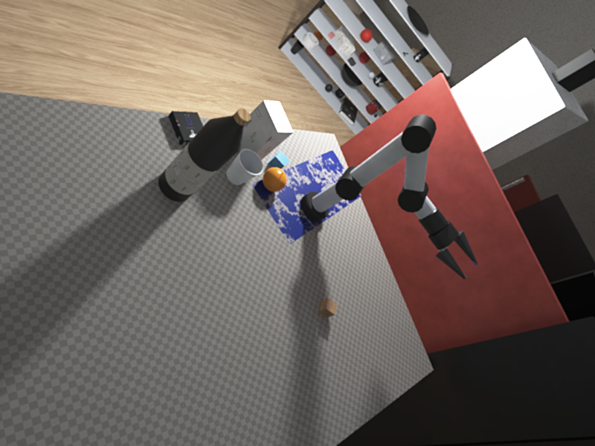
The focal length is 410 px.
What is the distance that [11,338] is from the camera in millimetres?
674

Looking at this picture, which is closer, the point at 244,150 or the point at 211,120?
the point at 211,120

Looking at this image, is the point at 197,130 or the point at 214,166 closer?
the point at 214,166

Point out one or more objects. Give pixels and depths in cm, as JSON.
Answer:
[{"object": "box", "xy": [185, 125], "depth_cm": 108.8}, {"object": "block", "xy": [279, 160], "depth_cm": 126.3}, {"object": "cup", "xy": [248, 163], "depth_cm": 116.0}]

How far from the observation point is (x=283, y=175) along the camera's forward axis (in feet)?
3.950

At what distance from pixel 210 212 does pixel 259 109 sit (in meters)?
0.327

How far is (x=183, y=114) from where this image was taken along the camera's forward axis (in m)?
1.100

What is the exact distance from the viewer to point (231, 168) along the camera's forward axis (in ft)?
3.678

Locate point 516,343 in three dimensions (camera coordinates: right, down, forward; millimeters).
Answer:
(705, 387, 1305)

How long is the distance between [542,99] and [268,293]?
4.826ft

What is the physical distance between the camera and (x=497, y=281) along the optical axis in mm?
1393

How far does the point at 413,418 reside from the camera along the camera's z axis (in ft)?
4.924

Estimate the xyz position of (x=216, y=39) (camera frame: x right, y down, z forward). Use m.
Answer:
(-0.487, -1.096, 2.422)

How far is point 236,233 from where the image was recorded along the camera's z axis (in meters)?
1.082

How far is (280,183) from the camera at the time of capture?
1.194 meters

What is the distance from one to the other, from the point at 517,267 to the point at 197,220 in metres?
1.048

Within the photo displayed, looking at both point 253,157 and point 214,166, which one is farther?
point 253,157

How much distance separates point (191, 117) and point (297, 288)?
22.04 inches
